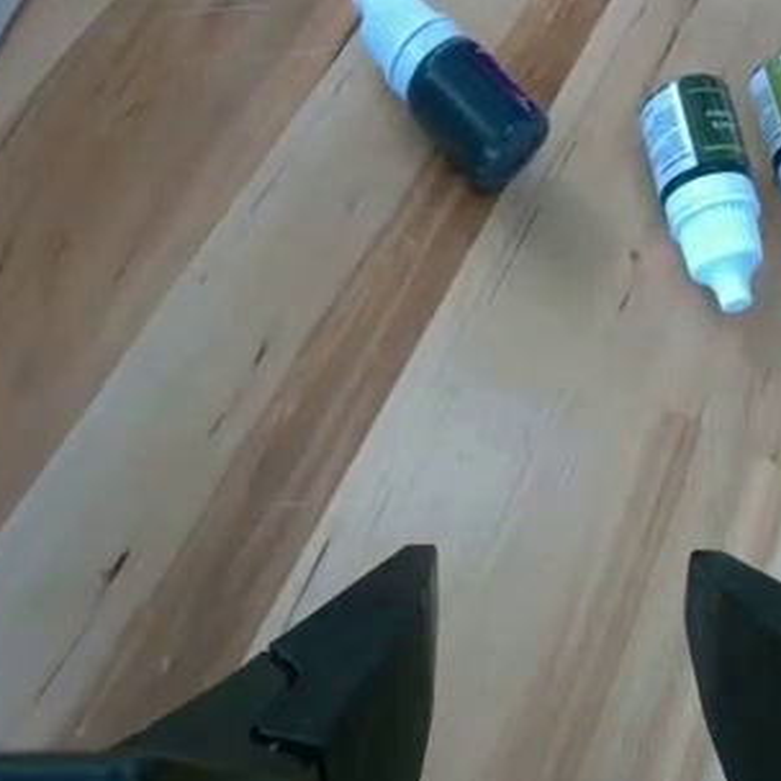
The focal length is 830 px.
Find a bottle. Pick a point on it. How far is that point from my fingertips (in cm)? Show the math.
Where the fingertips would meet: at (580, 592), depth ≈ 11.0 cm
Bottle: at (481, 119), depth ≈ 16.3 cm
Forward = object depth − fingertip depth = 16.3 − 11.0 = 5.3 cm
Right of the fingertips ≈ -1.4 cm
Down from the fingertips ≈ -8.3 cm
Distance = √(forward² + right² + down²) = √(5.3² + (-1.4)² + (-8.3)²) = 9.9 cm
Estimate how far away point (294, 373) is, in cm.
15.3
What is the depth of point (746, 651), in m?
0.09
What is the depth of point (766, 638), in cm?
8.3
